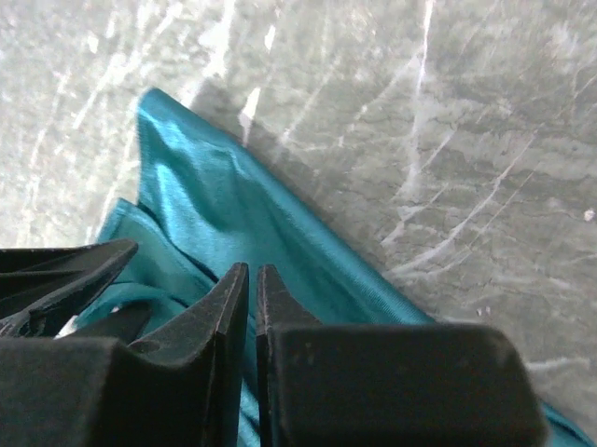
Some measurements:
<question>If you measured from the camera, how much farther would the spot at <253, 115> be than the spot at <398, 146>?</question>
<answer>4.4 centimeters</answer>
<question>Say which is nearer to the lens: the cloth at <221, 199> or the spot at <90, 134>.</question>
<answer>The cloth at <221, 199></answer>
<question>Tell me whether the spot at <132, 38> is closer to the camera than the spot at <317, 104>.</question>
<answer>No</answer>
